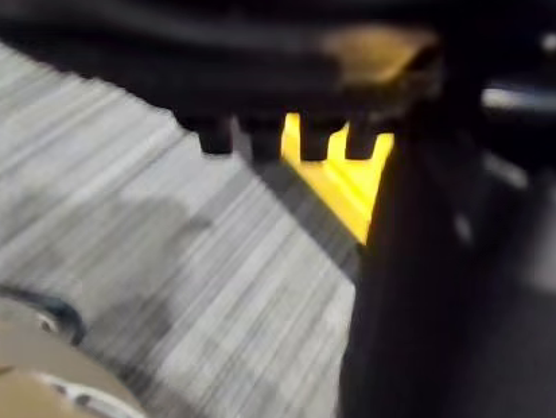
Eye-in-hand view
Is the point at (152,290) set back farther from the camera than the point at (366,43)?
Yes

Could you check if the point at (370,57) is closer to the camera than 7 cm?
Yes

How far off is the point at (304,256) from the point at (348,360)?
Somewhere around 67.2 cm.

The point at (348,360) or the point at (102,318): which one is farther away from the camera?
It's the point at (102,318).

